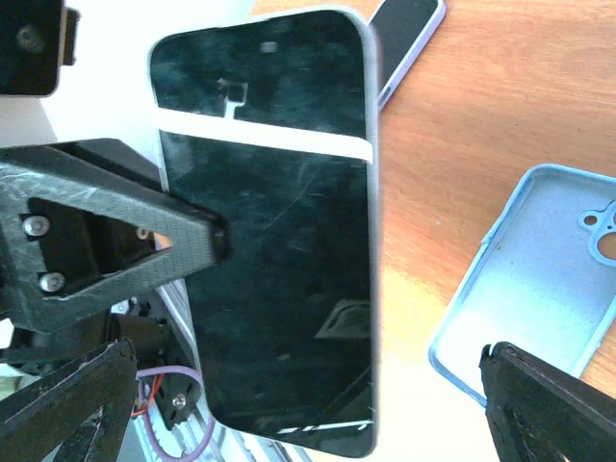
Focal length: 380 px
Input: If a person carried the phone at [405, 24] to the light blue case at [535, 291], would they be moving it farther from the camera or closer to the camera?
Output: closer
Input: As seen in the frame, should the light blue case at [535, 291] be carried up or down to reach the phone at [405, 24]?
Output: up
Input: Which way, left or right, should the phone at [405, 24] be dragged across the image to reach the light blue case at [535, 291]?
Output: right
